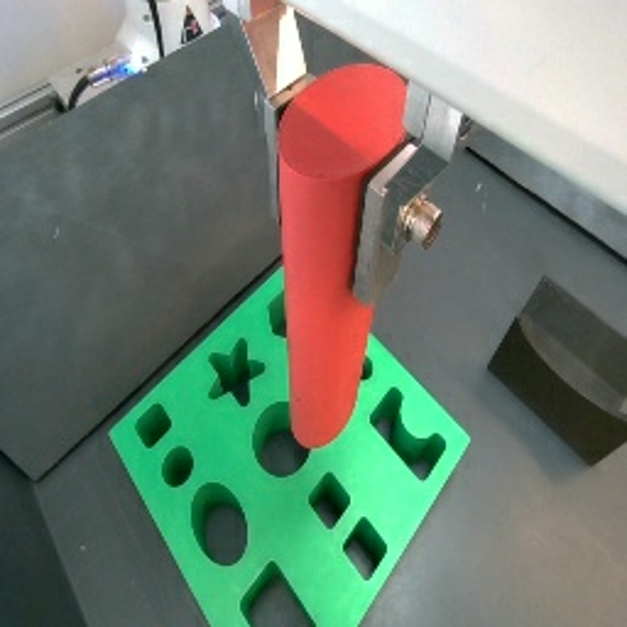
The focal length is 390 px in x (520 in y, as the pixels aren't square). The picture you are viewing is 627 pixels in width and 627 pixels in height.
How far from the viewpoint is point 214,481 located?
0.32m

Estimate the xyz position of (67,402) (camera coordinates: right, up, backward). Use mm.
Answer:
(-237, -65, -377)

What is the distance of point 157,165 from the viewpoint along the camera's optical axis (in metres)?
0.41

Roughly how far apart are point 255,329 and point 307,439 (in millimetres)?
172

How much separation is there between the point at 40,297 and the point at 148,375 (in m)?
0.12

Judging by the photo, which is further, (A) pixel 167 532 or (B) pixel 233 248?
(B) pixel 233 248

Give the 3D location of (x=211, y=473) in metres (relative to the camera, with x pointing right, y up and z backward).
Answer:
(-0.081, -0.101, -0.327)

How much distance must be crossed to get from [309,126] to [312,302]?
50 mm

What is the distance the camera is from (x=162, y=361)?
0.42m

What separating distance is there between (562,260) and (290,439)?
397mm

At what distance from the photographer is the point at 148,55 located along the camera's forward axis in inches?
30.30

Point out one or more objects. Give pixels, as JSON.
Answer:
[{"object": "green block", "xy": [290, 466]}]

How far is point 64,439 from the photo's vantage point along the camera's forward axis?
0.38 meters

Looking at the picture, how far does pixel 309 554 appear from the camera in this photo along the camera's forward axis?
29.9 centimetres

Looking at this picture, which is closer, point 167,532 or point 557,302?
point 167,532

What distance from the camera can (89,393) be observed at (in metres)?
0.39

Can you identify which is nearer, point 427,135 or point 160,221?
point 427,135

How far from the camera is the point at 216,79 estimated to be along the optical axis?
1.424 feet
